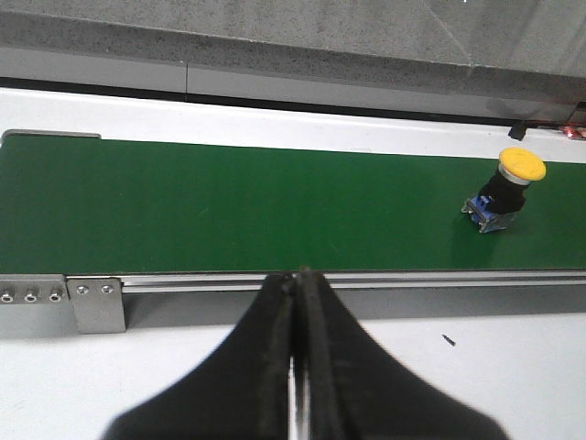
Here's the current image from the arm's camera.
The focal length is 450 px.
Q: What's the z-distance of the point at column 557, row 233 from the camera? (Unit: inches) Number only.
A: 16.6
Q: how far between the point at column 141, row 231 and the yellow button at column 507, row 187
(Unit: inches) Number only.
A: 11.7
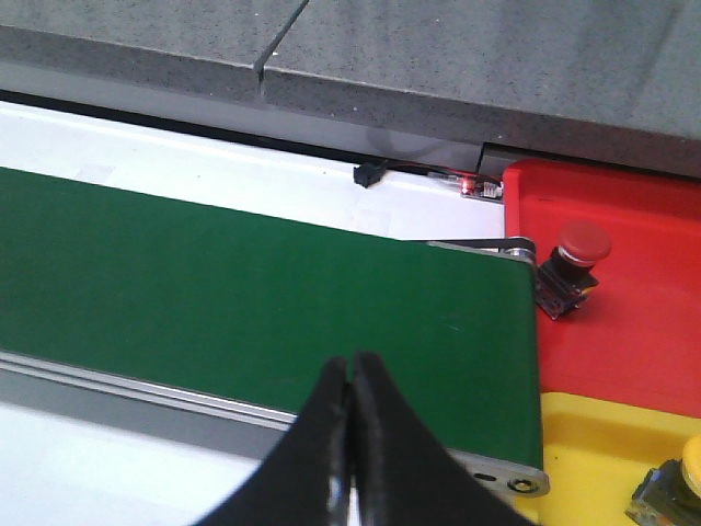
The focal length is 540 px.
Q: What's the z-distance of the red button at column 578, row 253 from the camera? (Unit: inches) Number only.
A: 15.2
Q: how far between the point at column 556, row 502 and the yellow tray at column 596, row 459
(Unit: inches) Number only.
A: 1.7
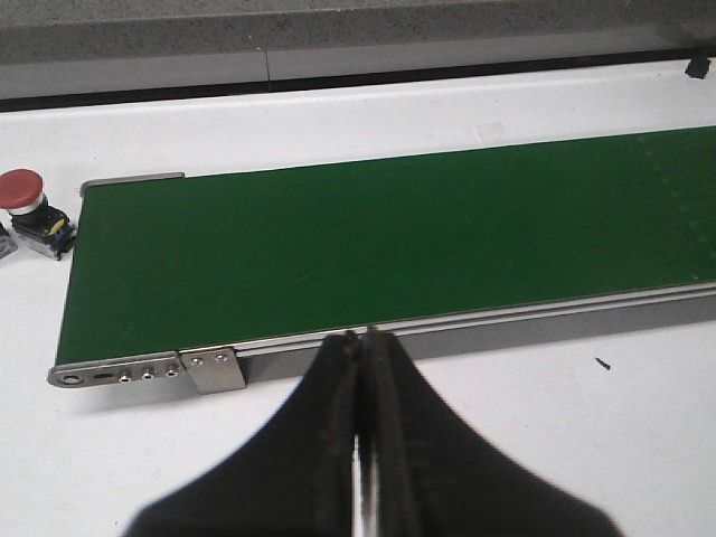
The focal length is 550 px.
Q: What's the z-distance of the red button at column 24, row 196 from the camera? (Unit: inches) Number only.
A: 16.3
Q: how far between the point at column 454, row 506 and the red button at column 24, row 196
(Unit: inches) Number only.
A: 17.5
